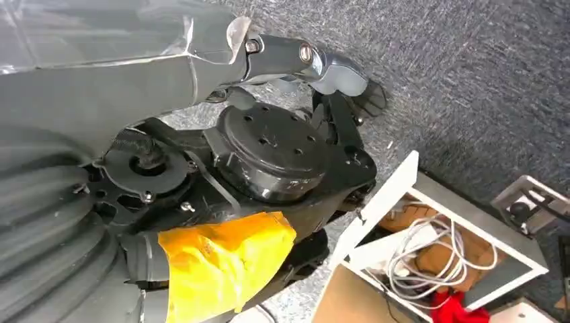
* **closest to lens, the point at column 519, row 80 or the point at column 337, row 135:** point at column 337, row 135
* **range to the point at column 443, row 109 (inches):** 25.6
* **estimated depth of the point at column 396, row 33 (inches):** 24.7
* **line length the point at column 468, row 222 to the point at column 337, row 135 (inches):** 15.4
